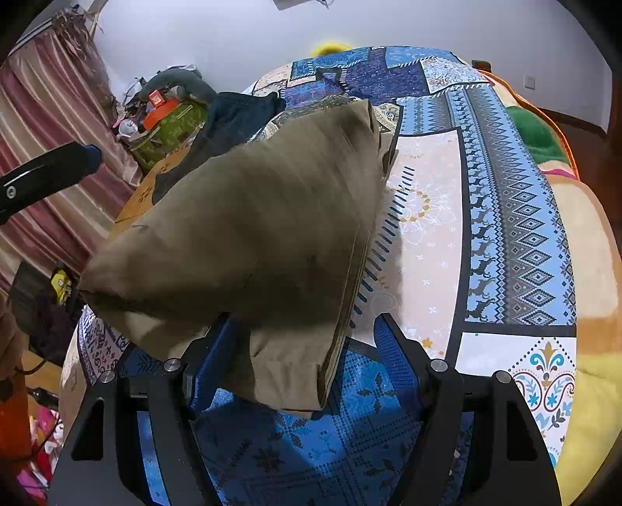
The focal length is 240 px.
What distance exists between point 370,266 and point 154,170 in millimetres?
1037

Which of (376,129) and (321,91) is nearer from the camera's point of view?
(376,129)

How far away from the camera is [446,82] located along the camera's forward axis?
11.49 inches

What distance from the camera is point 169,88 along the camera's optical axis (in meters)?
1.152

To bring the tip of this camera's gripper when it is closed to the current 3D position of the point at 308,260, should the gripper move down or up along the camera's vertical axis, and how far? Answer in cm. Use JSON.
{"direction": "up", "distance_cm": 3.5}

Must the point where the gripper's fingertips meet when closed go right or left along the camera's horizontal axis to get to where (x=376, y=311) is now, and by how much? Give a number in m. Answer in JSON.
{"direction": "right", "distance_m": 0.044}

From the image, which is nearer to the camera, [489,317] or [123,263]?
[123,263]

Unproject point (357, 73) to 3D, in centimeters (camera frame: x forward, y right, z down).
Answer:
(45.9, 13.2, -46.1)

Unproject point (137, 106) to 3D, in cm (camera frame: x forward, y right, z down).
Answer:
(127.4, -131.7, -119.9)

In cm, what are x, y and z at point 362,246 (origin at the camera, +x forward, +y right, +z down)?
(16.3, 4.0, -0.8)

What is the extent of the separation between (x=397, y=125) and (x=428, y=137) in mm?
70

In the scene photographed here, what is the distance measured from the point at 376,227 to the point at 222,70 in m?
1.726

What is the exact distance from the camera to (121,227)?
67.1 cm

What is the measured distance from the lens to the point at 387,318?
0.337 ft

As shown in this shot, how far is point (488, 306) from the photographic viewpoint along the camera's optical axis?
0.374ft

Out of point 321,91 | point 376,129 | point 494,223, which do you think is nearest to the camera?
point 494,223

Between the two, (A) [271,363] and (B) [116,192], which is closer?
(A) [271,363]

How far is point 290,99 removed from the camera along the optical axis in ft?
1.794

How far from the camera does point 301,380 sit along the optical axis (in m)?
0.104

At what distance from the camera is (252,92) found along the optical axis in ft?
2.045

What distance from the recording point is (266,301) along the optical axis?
0.128 m

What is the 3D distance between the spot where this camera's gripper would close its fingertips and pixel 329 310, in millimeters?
15

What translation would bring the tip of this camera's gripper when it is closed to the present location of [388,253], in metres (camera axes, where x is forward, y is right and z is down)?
(0.048, 0.064, -0.040)

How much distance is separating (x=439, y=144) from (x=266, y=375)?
30.8 centimetres

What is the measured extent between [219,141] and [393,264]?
45.8cm

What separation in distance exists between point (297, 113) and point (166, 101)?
58.52 inches

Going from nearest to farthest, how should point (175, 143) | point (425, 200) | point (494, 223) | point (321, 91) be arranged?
point (494, 223) → point (425, 200) → point (321, 91) → point (175, 143)
